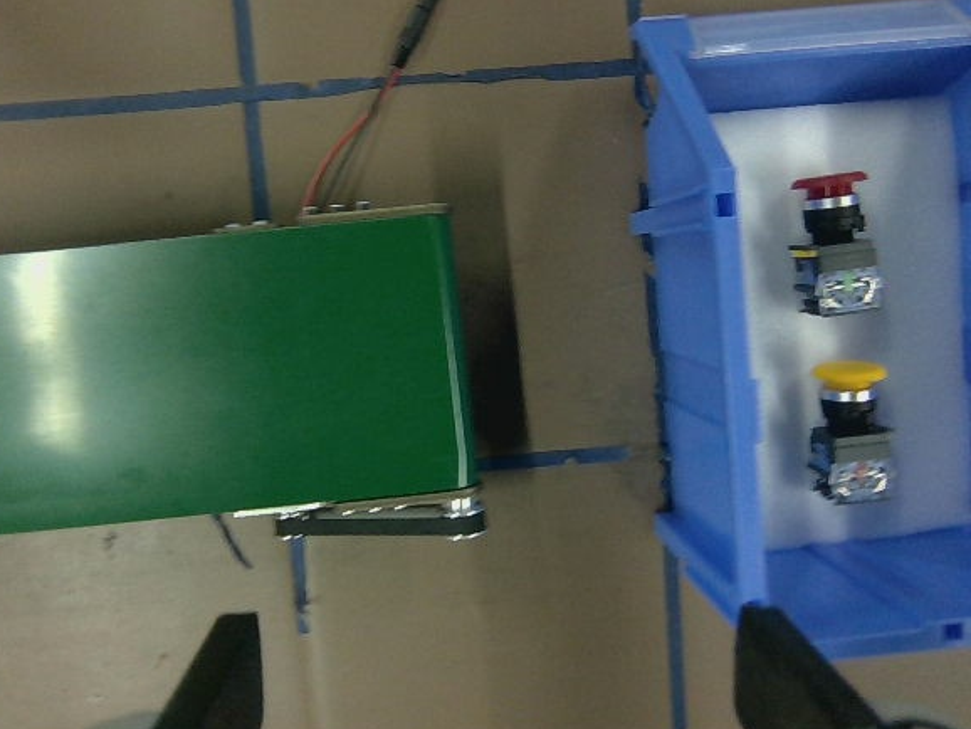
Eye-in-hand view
Q1. Report the horizontal and vertical correction that brings the gripper in line with the red button near 829,227.
A1. 20 cm to the right, then 9 cm up.

Q2. Estimate the distance between the camera and the red button near 829,227.
A2. Around 43 cm.

